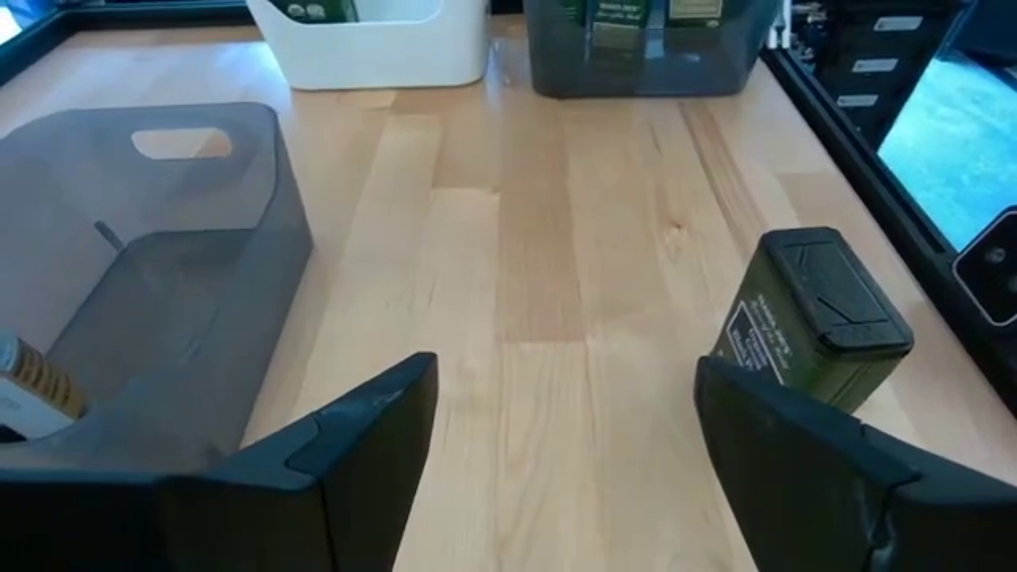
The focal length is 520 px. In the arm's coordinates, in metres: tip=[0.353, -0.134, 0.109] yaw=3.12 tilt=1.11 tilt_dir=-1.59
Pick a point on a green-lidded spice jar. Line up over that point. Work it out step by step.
Green-lidded spice jar: pixel (817, 332)
Spot straight below the gripper: (546, 561)
Gap right in the picture: about 0.090 m
Gap up in the picture: about 0.044 m
Picture right, in the arm's axes = (cos(yaw), sin(yaw)) = (cos(3.12), sin(3.12)) = (-1.000, 0.022)
Picture up, in the arm's axes = (-sin(yaw), cos(yaw)) = (-0.022, -1.000)
Move = gap right * picture right + gap up * picture up = 0.090 * (-1.000, 0.022) + 0.044 * (-0.022, -1.000) = (-0.091, -0.042) m
Goal = tip + move = (0.353, -0.134) + (-0.091, -0.042) = (0.262, -0.176) m
Length of the move = sqrt((-0.091)^2 + (-0.042)^2) = 0.100 m
Lined up already (within 0.02 m)? 0.100 >= 0.02, so no
